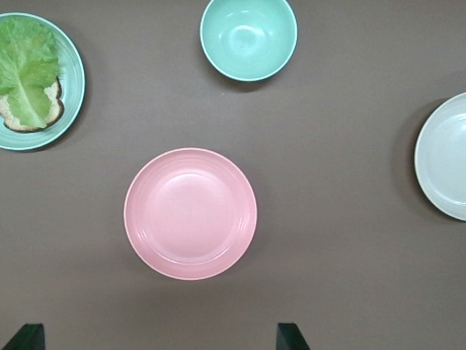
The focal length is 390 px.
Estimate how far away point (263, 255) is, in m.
0.609
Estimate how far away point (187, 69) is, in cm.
59.4
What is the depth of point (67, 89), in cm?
59.0
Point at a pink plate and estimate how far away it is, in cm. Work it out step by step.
Position in the image: (190, 209)
Endpoints: (125, 214), (256, 214)
Size in pixels = 256 − 125 = 131 px
Physical size ≈ 19.5 cm
Depth = focal length × physical size / size in pixels = 390 × 19.5 / 131 = 58.1 cm
